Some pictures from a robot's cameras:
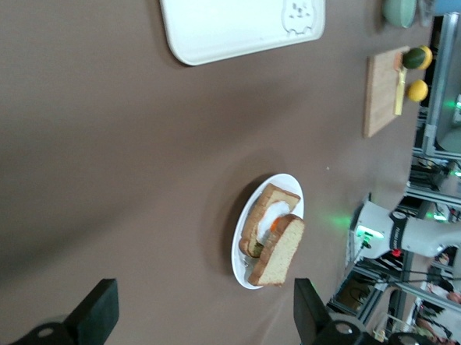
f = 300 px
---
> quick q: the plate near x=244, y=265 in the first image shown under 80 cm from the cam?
Yes.
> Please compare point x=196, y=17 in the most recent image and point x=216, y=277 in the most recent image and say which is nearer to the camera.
point x=196, y=17 in the most recent image
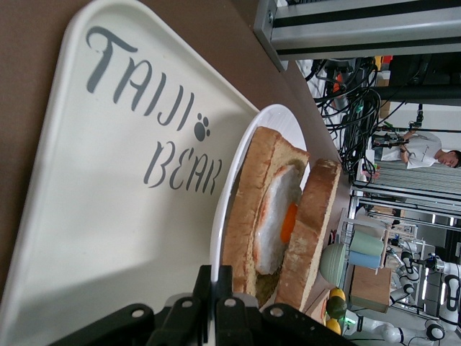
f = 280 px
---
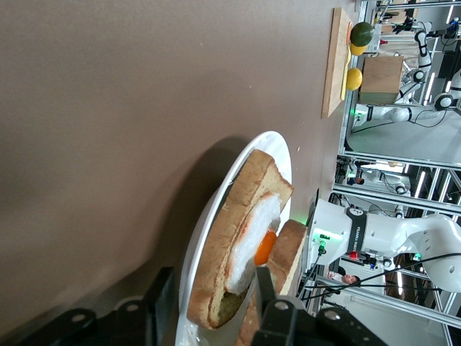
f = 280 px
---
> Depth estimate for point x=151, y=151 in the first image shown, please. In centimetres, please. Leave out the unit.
37.1
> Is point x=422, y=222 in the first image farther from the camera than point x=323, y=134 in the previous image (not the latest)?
Yes.
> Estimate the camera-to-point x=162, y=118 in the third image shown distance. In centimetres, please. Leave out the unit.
15.2
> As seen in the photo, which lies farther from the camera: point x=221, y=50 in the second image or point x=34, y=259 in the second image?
point x=221, y=50 in the second image
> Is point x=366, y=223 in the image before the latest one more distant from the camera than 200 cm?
No.
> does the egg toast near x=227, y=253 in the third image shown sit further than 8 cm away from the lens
Yes.
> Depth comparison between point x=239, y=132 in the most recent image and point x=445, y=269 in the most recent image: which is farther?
point x=445, y=269 in the most recent image
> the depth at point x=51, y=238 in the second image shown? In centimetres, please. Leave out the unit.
11.8
